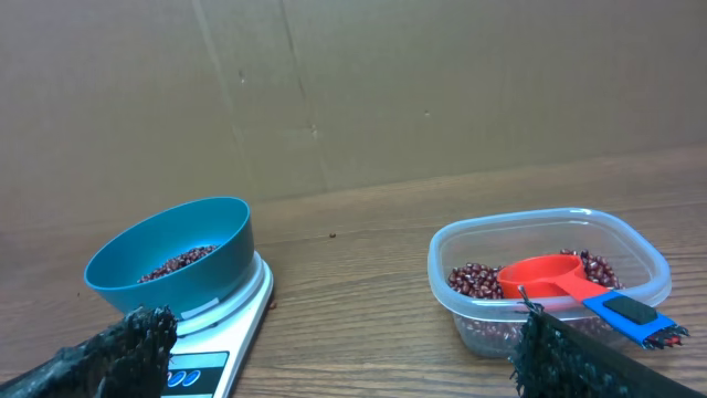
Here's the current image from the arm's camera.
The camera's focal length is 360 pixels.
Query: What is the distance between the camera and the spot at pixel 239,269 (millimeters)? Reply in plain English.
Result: The spot at pixel 239,269 lies at roughly 359 mm from the camera.
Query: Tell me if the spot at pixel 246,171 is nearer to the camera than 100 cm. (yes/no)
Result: yes
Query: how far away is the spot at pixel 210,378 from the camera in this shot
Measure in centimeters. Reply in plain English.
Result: From the lens, the spot at pixel 210,378 is about 30.2 cm away.
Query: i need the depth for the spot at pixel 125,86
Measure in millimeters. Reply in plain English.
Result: Looking through the camera, the spot at pixel 125,86 is about 629 mm away.
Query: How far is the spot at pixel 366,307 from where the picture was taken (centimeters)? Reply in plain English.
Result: The z-distance from the camera to the spot at pixel 366,307 is 36.6 cm.
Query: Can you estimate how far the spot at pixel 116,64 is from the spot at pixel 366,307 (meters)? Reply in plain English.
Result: The estimated distance from the spot at pixel 116,64 to the spot at pixel 366,307 is 0.596 m.
